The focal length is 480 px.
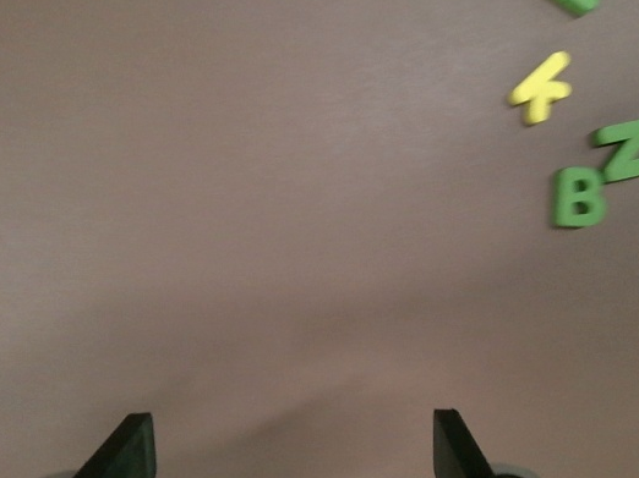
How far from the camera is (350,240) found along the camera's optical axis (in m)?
0.246

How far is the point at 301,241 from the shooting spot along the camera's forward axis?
24.5 centimetres

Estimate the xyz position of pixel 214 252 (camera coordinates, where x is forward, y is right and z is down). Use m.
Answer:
(0.242, -0.053, 0.007)

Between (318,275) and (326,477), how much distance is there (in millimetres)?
110

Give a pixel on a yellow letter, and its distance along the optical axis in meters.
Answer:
(540, 88), 0.242 meters

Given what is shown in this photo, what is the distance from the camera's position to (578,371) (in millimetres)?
260

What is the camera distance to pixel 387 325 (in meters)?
0.250

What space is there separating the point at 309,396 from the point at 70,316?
129 mm

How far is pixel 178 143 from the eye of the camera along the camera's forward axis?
237mm

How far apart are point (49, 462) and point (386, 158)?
234 millimetres

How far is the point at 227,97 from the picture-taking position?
0.238 m

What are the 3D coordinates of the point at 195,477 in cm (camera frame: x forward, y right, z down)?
(24.8, -6.6, 12.6)

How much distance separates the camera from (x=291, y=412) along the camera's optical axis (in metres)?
0.250

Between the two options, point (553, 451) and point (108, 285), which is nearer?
point (108, 285)

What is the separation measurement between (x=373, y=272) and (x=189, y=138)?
11.6cm

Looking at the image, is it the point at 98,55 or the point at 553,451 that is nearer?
the point at 98,55

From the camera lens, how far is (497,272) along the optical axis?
0.253 m
